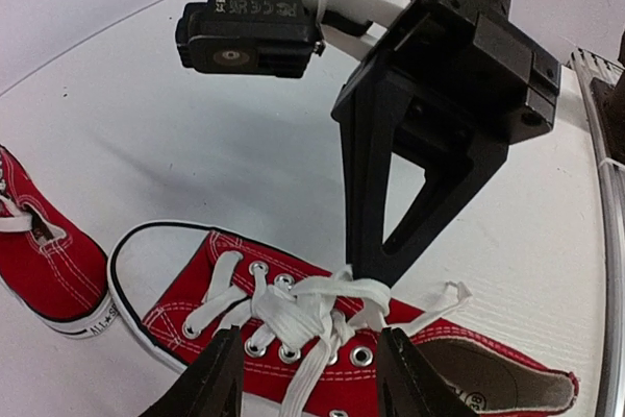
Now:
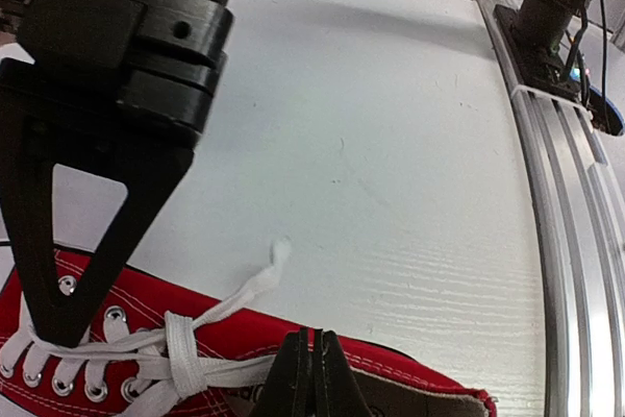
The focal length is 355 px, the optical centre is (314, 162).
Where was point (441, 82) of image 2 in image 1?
[543, 147]
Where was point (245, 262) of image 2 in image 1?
hidden
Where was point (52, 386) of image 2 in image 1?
[246, 350]
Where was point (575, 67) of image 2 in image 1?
out of view
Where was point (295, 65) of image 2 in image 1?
hidden
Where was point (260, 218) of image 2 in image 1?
hidden
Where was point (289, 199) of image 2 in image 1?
hidden
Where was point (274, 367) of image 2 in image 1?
on the gripper
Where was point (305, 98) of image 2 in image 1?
hidden
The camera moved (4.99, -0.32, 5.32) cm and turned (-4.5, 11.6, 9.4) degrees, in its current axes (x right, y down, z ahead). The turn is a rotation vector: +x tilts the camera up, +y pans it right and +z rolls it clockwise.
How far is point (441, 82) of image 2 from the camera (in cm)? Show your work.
Match in image 1: (543, 147)
Lens distortion: too large to triangulate
Estimated depth ≈ 31.1 cm
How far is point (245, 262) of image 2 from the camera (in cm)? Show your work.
Match in image 1: hidden, so can't triangulate
Estimated depth ≈ 18.3 cm
